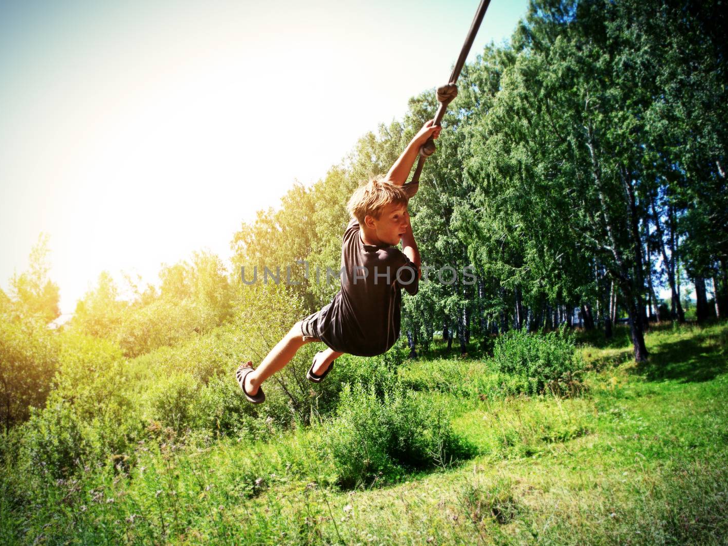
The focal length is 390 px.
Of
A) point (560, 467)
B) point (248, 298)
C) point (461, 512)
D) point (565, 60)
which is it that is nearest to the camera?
point (461, 512)

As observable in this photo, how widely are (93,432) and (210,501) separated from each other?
8.74 meters

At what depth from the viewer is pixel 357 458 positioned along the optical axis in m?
8.82

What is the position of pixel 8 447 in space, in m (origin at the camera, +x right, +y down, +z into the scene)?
(-11.64, 5.72, 12.55)

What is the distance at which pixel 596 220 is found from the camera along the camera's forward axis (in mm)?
17285

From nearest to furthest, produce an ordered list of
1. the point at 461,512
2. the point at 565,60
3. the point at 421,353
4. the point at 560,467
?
1. the point at 461,512
2. the point at 560,467
3. the point at 565,60
4. the point at 421,353

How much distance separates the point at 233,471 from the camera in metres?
8.37

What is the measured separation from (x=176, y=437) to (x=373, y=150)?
21346 millimetres

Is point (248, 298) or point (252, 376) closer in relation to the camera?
point (252, 376)

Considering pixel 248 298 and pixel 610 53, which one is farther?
pixel 610 53

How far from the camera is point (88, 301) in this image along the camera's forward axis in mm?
36338

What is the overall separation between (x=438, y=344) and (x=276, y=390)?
2095 centimetres

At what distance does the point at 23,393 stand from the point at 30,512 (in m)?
15.2

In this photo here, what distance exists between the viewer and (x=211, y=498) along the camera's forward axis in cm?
629

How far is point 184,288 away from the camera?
154ft

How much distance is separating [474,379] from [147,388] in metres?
14.7

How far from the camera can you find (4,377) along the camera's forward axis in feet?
58.3

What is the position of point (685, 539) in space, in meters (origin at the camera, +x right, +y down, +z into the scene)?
(3.28, 2.72, 4.03)

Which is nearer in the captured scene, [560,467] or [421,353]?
[560,467]

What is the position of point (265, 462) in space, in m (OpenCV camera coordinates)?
(-2.26, 4.34, 8.89)

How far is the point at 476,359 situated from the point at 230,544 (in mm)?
19699

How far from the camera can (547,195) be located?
56.2 feet

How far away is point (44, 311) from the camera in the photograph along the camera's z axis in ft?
77.4
